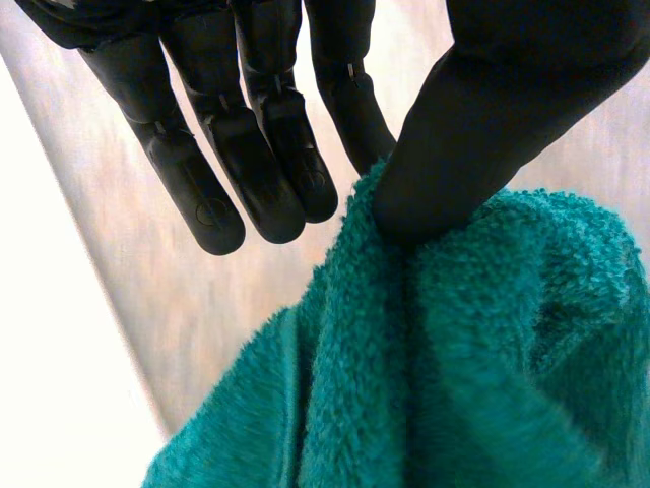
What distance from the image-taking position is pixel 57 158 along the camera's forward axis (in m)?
0.558

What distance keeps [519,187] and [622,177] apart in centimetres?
13.4

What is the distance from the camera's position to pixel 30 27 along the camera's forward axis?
60.4cm

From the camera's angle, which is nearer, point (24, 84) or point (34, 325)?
point (34, 325)

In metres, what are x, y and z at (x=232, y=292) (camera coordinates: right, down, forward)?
(-0.120, 0.057, 0.511)

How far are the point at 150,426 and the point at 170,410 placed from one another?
2.7 cm

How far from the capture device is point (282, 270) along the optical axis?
513mm

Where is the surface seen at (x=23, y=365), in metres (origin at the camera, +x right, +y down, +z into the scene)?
(-0.367, 0.143, 0.480)

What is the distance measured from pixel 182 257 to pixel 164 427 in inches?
8.24

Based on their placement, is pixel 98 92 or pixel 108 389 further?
pixel 98 92

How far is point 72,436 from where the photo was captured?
0.463 metres

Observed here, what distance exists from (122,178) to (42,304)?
0.190 m

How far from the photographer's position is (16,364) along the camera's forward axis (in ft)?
1.574

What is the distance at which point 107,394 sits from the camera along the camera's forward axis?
47.6 centimetres

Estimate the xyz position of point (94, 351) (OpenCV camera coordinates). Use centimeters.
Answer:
(-28.4, 12.8, 48.7)

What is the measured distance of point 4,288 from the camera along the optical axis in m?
0.494

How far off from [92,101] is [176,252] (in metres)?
0.265

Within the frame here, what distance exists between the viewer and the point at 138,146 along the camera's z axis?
1.826ft

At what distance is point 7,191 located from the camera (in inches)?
19.74

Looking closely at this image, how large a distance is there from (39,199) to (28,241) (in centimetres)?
5.5

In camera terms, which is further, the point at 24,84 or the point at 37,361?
the point at 24,84
